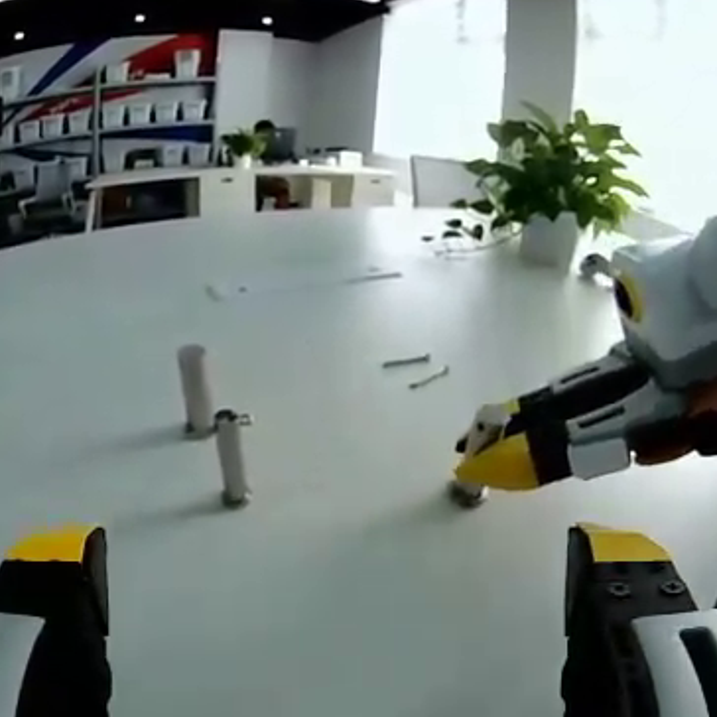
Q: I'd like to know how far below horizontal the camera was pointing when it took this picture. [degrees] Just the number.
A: 29
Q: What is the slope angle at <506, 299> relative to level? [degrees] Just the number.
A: 0
